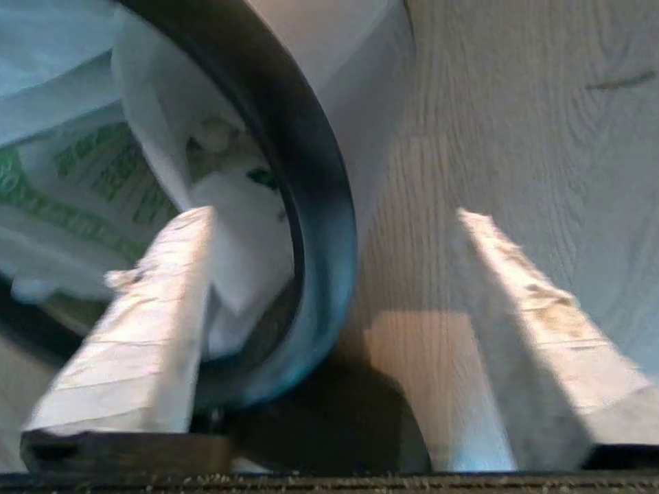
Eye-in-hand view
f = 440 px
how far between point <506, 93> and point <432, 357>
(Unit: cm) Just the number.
33.9
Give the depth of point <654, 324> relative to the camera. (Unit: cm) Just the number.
50.6
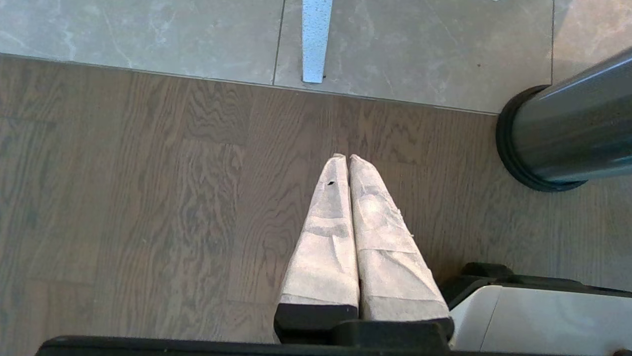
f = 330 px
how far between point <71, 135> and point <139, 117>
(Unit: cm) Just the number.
14.1
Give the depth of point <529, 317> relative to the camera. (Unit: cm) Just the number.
41.0
